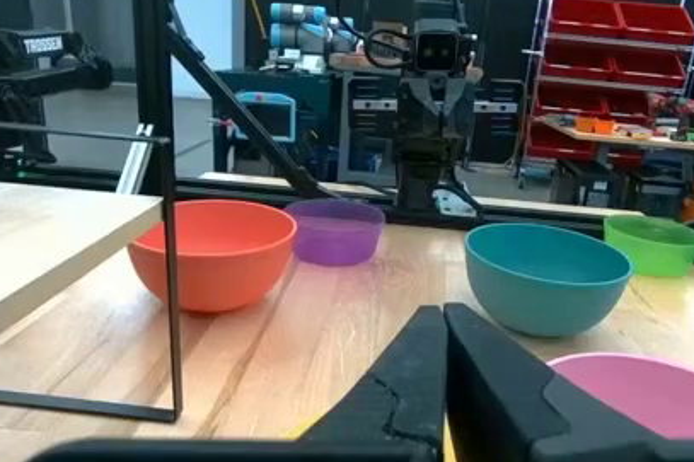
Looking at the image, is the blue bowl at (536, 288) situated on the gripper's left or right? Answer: right
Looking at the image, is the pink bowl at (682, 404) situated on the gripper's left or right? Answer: right
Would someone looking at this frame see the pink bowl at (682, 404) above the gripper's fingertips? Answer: no
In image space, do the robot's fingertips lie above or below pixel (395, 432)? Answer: above
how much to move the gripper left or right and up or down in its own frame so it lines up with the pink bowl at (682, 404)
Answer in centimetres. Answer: right by 16.4 centimetres, down by 15.1 centimetres
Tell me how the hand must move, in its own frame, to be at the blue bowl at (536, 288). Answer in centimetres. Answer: right by 11.0 centimetres, down by 14.1 centimetres, forward by 29.9 centimetres
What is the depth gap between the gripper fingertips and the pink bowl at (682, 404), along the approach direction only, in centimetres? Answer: approximately 16.8 centimetres
